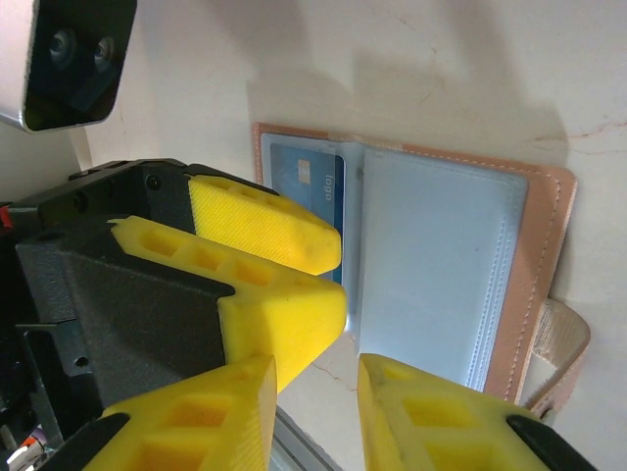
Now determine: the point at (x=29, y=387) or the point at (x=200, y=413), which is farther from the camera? the point at (x=29, y=387)
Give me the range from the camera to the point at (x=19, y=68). 9.2 cm
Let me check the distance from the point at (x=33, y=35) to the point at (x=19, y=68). 0.9 cm
